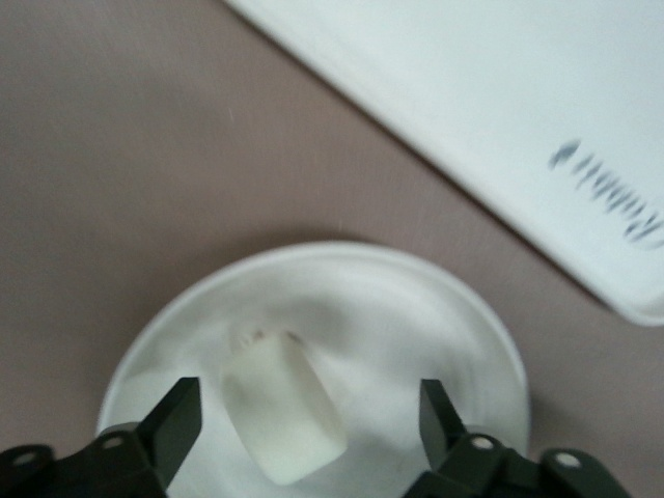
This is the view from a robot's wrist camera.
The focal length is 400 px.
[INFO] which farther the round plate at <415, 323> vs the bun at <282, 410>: the round plate
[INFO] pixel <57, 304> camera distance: 174 millimetres
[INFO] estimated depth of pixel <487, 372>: 200 millimetres
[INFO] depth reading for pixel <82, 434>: 187 millimetres
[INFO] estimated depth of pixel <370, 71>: 170 millimetres
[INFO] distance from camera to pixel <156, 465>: 118 millimetres
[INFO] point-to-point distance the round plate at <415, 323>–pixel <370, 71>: 116 millimetres
